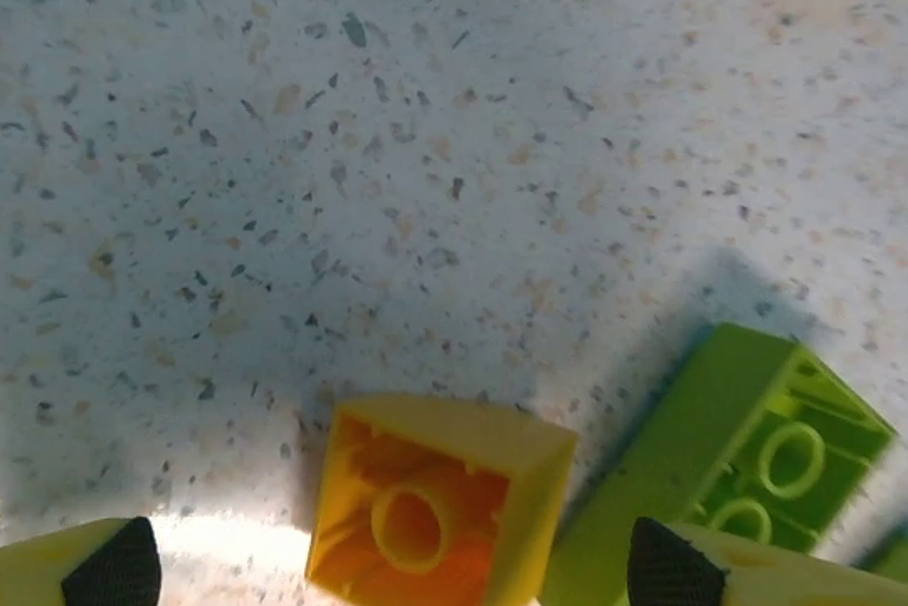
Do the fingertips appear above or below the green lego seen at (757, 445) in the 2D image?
below

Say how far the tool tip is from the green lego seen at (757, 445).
2.7 in

